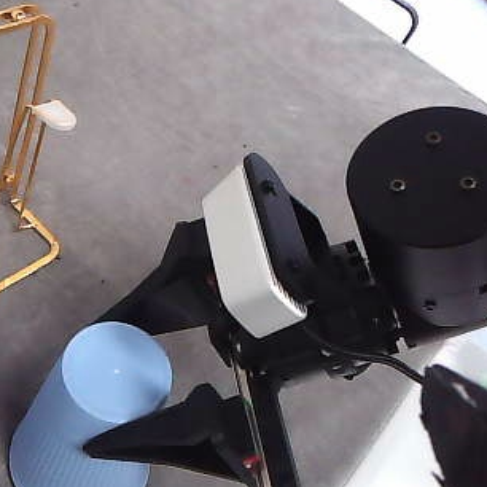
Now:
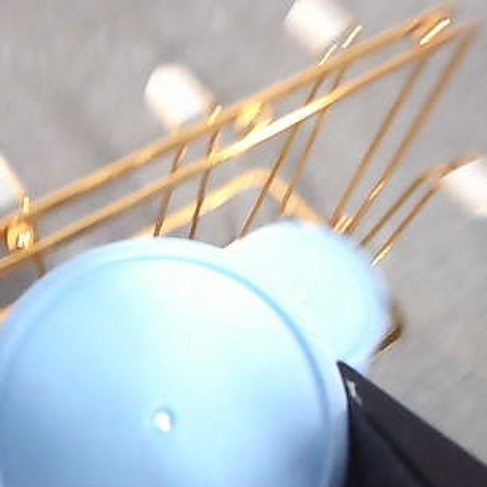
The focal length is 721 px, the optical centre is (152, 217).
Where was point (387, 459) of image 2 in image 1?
on the gripper
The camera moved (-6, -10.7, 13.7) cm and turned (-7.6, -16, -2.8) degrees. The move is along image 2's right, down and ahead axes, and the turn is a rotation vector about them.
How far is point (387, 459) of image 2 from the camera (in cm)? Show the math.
In image 1: it moves with the camera, so can't triangulate
Depth ~ 9.4 cm
